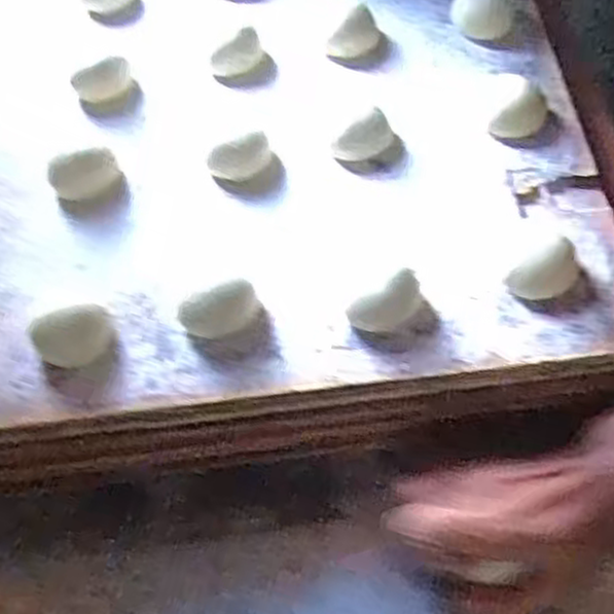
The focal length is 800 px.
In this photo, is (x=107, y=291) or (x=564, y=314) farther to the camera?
(x=107, y=291)

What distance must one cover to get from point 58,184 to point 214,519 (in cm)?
23.8

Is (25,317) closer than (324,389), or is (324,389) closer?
(324,389)

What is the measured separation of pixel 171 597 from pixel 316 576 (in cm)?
8.3

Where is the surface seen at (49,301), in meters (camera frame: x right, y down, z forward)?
(-0.154, -0.003, 0.487)

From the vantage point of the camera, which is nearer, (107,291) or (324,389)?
(324,389)

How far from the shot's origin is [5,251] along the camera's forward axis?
0.513 m

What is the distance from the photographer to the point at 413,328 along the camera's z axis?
440 mm

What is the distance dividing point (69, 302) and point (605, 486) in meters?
0.323

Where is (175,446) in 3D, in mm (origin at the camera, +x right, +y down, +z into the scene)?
(-77, 83, 473)

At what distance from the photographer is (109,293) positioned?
0.483m

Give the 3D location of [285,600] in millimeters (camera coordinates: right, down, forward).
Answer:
(-12, 164, 443)

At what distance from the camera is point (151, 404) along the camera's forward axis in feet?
1.441

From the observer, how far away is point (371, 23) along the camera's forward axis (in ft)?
1.919

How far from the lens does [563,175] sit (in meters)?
0.500

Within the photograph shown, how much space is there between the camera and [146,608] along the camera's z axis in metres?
0.453

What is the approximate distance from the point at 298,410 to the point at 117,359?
107mm

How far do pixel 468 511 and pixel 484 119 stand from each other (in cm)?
26.2

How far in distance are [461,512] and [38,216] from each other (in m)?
0.326

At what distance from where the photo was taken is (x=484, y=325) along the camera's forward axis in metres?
0.443

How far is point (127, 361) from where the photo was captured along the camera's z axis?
1.497ft
